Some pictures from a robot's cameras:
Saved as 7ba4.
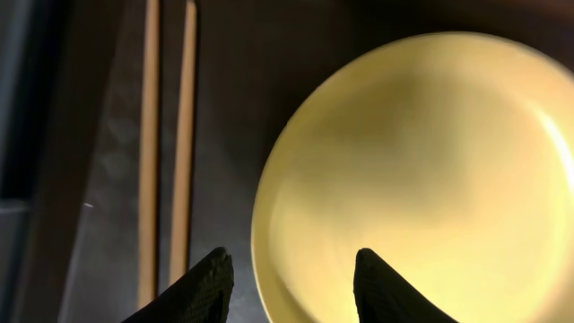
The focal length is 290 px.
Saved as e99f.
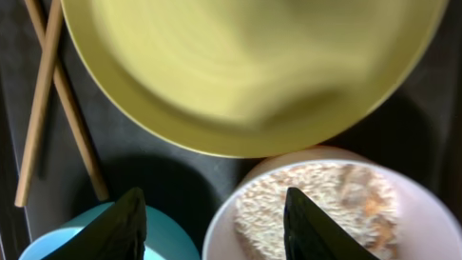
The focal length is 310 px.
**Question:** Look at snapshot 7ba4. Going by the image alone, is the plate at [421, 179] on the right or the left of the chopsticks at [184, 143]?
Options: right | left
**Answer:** right

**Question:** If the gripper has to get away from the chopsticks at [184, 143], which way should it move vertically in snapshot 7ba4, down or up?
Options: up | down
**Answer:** down

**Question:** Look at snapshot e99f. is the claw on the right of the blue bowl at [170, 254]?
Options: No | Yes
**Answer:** Yes

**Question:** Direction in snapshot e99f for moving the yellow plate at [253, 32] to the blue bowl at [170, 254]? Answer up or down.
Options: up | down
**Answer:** down

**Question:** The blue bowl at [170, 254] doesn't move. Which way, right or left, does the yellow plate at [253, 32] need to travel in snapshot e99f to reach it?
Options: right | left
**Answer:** left

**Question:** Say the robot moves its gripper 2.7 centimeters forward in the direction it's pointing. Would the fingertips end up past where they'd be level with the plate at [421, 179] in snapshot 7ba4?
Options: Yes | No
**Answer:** No

